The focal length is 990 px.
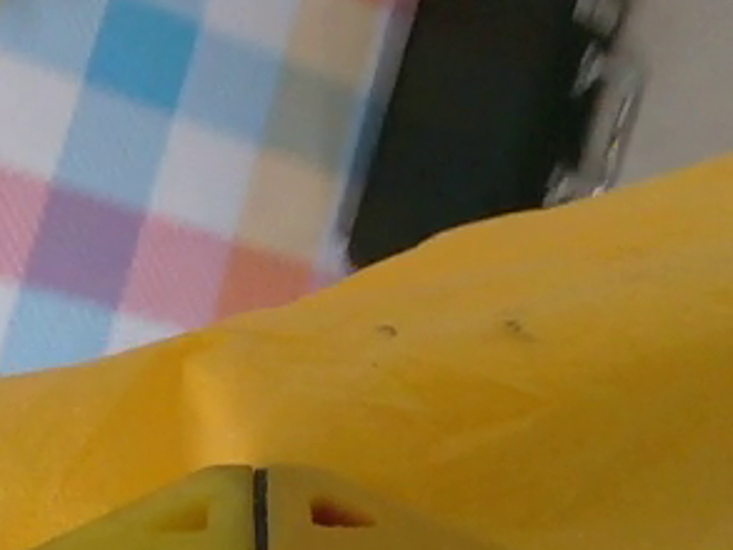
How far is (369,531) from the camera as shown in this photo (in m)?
0.08

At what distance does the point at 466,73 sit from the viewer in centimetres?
82.7

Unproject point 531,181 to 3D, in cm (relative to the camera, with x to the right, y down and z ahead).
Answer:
(12.2, -7.2, 75.8)

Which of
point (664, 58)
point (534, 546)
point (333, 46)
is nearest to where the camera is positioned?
point (534, 546)

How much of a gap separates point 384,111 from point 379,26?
8.4 centimetres

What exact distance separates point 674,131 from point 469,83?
171mm

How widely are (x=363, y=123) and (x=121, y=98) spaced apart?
0.25 m

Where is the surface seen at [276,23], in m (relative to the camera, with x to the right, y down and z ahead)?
(-0.083, -0.233, 0.890)

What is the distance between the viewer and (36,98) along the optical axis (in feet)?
2.51

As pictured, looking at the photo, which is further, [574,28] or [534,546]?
[574,28]

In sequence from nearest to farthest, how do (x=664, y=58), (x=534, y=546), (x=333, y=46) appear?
(x=534, y=546)
(x=664, y=58)
(x=333, y=46)

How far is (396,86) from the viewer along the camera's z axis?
90.9cm

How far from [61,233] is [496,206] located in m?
0.35

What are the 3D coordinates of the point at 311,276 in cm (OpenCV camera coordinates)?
(-5.3, 0.0, 93.2)

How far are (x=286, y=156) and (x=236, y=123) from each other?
0.196 ft

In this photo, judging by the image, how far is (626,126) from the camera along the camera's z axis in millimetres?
763

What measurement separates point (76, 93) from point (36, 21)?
0.222 feet

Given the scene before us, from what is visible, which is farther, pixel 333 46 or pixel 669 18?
pixel 333 46

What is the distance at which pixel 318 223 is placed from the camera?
3.058 feet

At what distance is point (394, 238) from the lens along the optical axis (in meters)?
0.85

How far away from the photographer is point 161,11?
32.37 inches

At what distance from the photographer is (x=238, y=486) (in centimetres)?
8.7
